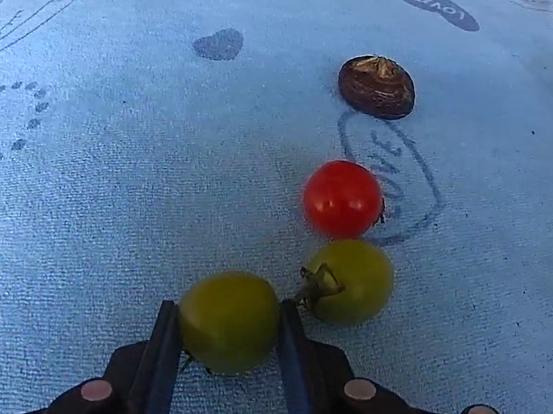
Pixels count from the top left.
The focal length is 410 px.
Prompt: If this photo were rotated 180 degrees, which side would the blue cloth located at <63, 145> be on, left or right?
[A] right
[B] left
Response: A

Prompt: For a viewer looking at a mirror reflection of this photo, which item sits on the right-hand side, the red tomato located at <341, 196> or the green tomato located at <230, 313>?
[A] the green tomato
[B] the red tomato
Response: A

Prompt: In the image, which direction should the dark brown fruit located at <374, 85> be nudged to increase its distance from the green tomato located at <230, 313>, right or left?
[A] right
[B] left
Response: A

